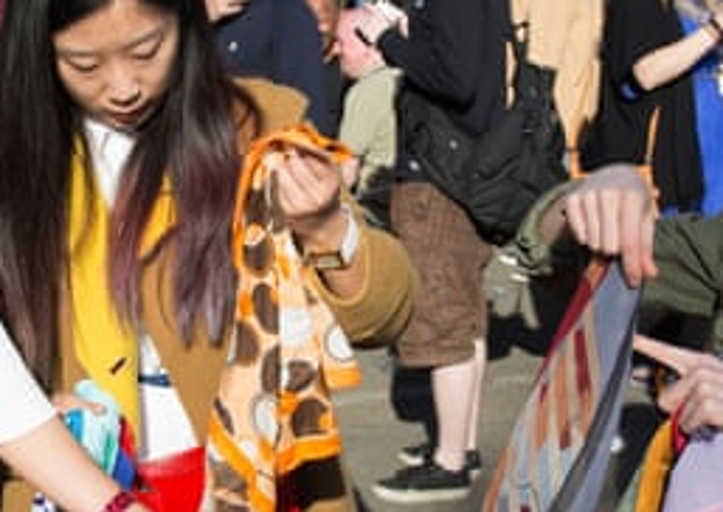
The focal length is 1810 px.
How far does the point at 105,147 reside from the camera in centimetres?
299

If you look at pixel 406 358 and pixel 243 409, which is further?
pixel 406 358

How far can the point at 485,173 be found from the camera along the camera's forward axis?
20.3 feet

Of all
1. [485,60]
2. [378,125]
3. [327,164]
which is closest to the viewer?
[327,164]

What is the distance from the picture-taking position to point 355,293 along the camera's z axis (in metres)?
2.81

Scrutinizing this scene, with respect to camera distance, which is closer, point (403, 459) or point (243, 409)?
point (243, 409)

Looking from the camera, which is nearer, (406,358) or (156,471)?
(156,471)

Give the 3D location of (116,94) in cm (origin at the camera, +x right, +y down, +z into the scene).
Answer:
(-38, -25, 285)

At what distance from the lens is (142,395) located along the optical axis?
2.93 metres

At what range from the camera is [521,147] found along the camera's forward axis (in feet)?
20.4

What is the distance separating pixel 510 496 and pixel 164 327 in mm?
960

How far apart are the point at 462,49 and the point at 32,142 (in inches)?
136

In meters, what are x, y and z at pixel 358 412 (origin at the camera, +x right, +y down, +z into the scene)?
(-0.01, 0.66, 7.68)

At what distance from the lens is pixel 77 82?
2.87 meters

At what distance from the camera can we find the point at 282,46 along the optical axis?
6346 mm

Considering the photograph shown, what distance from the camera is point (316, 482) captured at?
302 centimetres

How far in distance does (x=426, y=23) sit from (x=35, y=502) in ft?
12.2

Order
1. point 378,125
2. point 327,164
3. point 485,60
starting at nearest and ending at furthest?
point 327,164 → point 485,60 → point 378,125

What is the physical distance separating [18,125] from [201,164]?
0.97ft

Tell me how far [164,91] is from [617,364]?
123 cm

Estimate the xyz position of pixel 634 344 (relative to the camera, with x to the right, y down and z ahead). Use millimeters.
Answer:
(312, 102, 2086)

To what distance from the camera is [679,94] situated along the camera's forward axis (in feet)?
22.4

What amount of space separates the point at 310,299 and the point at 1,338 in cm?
47
